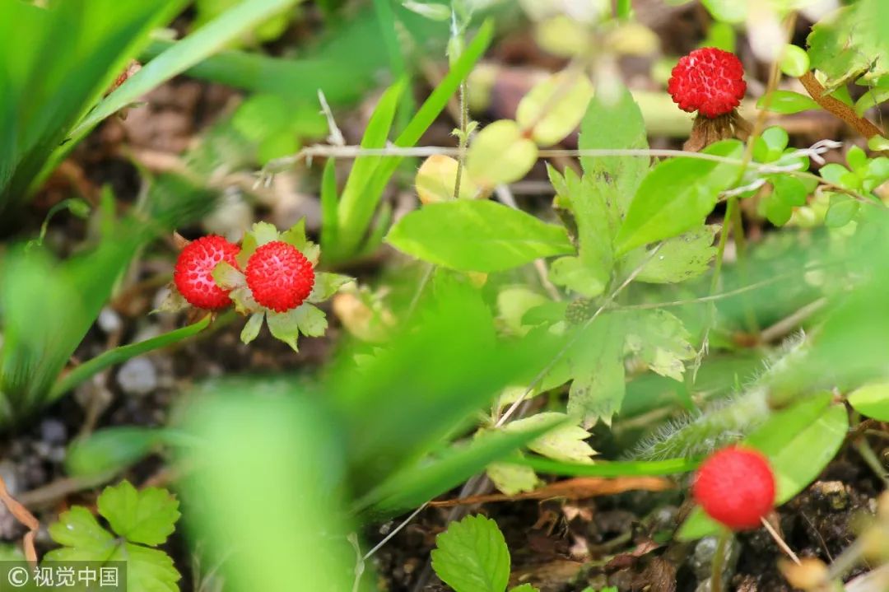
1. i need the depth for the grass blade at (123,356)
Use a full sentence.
The picture puts the grass blade at (123,356) at a depth of 235 millimeters.
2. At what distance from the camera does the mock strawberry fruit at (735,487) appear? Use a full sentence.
The camera is separated from the mock strawberry fruit at (735,487) by 192 millimeters.
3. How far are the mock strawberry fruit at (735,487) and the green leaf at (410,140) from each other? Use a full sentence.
The straight-line distance between the mock strawberry fruit at (735,487) and the green leaf at (410,140) is 82 millimeters.
